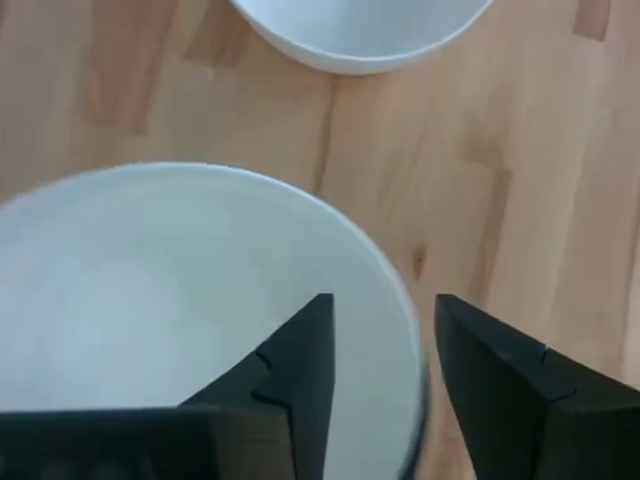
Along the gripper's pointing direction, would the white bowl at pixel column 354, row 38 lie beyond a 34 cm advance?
No.
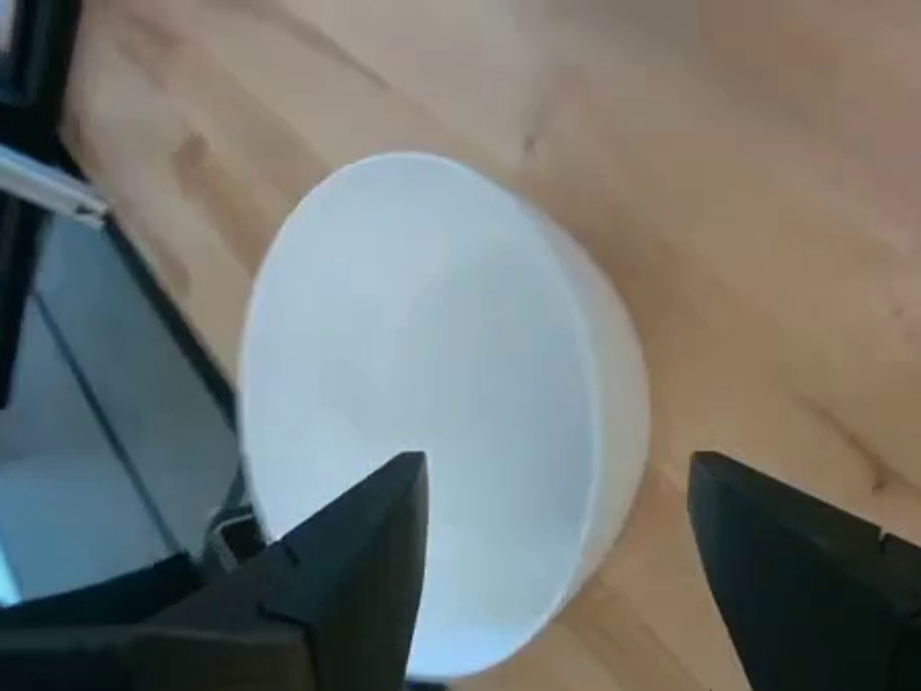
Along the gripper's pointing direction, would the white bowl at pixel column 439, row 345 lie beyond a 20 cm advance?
No.
